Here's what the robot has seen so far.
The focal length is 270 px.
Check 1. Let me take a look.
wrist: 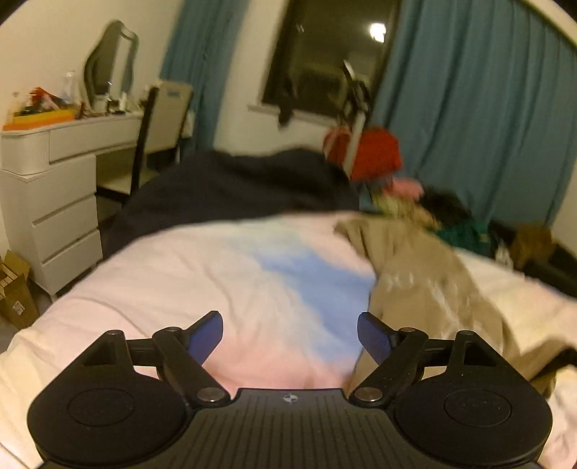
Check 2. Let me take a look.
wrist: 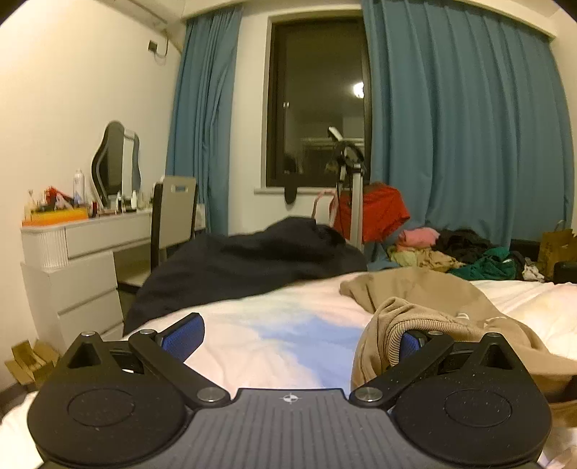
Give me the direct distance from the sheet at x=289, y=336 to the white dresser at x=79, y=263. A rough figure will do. 93cm.
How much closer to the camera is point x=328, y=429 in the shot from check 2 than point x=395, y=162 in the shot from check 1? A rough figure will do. 112cm.
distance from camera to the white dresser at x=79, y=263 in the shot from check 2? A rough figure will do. 81cm.
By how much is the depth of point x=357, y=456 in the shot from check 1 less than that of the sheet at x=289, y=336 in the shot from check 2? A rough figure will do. 37cm.
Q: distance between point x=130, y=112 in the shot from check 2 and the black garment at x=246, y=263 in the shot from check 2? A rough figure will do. 160cm.
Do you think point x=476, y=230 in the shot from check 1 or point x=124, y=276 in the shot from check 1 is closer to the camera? Point x=124, y=276 in the shot from check 1.
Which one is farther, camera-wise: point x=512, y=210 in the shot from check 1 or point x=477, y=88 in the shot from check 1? Point x=512, y=210 in the shot from check 1.
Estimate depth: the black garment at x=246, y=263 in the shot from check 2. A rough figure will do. 55cm.
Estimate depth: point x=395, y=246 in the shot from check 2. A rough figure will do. 138cm.
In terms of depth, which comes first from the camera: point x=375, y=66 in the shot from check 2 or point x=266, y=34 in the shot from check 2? Point x=375, y=66 in the shot from check 2.
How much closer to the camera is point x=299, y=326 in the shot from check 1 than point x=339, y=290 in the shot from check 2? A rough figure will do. 25cm.
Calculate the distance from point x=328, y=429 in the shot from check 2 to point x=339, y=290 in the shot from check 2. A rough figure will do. 53cm.
